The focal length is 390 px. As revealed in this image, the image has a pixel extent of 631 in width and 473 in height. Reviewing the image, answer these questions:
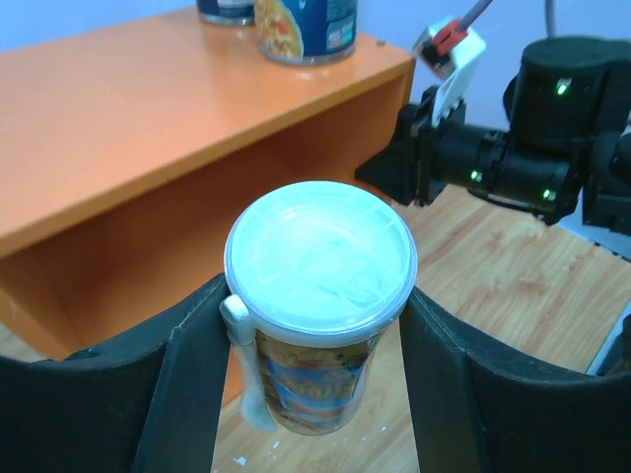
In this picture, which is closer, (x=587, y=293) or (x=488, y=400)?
(x=488, y=400)

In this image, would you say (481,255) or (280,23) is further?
(481,255)

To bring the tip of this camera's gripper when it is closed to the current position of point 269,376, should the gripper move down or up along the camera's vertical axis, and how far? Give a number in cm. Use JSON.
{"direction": "down", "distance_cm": 3.5}

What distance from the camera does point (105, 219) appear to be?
41.2 centimetres

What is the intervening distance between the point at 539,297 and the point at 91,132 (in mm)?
598

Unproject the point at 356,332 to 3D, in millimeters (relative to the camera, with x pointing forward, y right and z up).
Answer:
(114, 10, -27)

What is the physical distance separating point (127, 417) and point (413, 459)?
1.455 ft

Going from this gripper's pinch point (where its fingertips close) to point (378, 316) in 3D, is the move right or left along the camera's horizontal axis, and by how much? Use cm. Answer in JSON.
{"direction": "right", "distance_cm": 1.8}

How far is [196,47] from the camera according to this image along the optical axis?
1.047 ft

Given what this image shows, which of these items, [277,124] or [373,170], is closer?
[277,124]

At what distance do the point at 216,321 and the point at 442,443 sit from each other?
6.9 centimetres

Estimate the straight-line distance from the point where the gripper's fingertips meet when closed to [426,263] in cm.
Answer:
49.5

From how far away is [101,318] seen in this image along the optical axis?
333 mm

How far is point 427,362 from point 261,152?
1.412ft

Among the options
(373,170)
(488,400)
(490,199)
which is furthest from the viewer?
(373,170)

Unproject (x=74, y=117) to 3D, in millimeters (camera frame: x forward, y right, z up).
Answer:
(242, -157, 78)

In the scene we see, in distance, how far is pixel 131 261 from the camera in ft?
1.238

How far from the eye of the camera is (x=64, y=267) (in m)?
0.366

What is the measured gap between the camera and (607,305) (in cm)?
56.2

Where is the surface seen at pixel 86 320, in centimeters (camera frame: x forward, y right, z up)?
(33.0, -20.4, -7.0)

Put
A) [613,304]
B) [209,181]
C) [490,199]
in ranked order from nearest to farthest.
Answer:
[490,199], [209,181], [613,304]

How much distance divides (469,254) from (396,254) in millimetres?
545

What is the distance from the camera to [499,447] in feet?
0.212

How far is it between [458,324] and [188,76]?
26.8 cm

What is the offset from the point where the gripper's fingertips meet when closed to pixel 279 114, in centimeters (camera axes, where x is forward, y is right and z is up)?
(10.0, -2.6, 10.0)

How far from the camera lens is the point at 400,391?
47.8 cm

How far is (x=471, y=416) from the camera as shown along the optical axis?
0.242 feet
